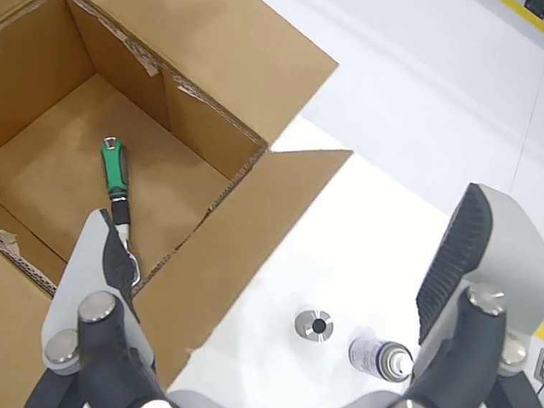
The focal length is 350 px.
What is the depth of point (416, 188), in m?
1.317
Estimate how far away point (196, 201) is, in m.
0.485
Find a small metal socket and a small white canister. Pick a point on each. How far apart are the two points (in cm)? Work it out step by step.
Small metal socket: pixel (317, 326), depth ≈ 42.9 cm
Small white canister: pixel (379, 354), depth ≈ 40.8 cm
Difference across the image ≈ 7.5 cm
Depth difference = 42.9 − 40.8 = 2.1 cm
Distance = √(difference across the image² + depth difference²) = √(7.5² + 2.1²) = 7.8 cm
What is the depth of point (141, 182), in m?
0.478
